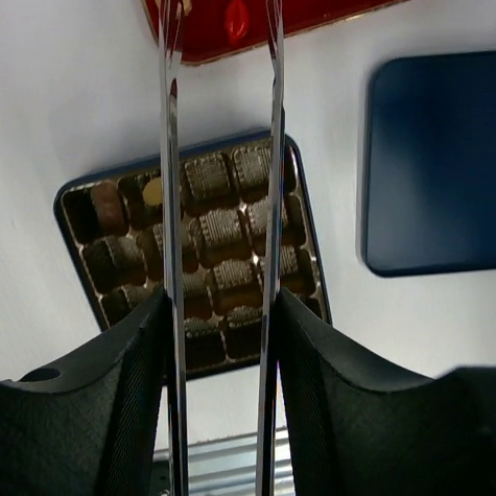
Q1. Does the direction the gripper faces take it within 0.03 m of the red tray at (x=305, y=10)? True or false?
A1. False

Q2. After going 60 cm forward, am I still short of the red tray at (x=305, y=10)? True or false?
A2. False

